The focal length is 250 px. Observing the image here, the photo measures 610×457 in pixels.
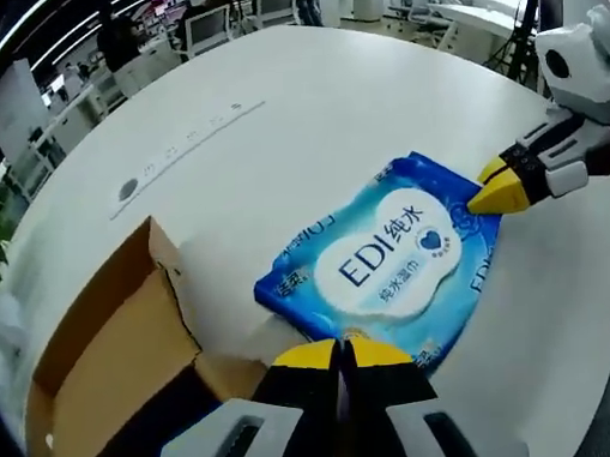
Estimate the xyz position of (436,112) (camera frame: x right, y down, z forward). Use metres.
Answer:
(0.173, -0.159, 0.283)

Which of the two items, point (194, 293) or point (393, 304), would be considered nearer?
point (393, 304)

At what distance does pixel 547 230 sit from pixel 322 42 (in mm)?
621

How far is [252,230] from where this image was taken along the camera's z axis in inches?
8.90

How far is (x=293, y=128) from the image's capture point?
30.1 centimetres

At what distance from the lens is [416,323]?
0.129 meters

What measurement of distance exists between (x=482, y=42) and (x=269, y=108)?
2517 mm

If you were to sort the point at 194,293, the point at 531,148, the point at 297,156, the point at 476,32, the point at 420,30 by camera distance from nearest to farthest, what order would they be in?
the point at 531,148, the point at 194,293, the point at 297,156, the point at 476,32, the point at 420,30

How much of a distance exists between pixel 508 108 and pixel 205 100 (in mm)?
539

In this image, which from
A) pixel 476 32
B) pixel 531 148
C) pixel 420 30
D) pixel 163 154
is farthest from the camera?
pixel 420 30

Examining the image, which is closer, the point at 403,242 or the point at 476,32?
the point at 403,242

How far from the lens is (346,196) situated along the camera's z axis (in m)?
0.228

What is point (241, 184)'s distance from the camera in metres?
0.262

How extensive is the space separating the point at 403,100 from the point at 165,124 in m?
0.413

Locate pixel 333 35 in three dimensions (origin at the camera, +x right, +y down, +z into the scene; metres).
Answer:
(0.056, -0.531, 0.549)

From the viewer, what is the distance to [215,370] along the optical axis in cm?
8.6

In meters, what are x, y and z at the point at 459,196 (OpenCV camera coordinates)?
(0.116, -0.025, 0.166)

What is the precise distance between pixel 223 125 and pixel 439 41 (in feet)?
11.766

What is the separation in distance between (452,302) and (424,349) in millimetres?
34

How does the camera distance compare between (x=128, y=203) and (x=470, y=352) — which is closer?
(x=470, y=352)

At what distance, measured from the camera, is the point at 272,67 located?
445 mm

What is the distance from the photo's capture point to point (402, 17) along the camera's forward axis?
2.740 meters

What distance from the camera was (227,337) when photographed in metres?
0.177
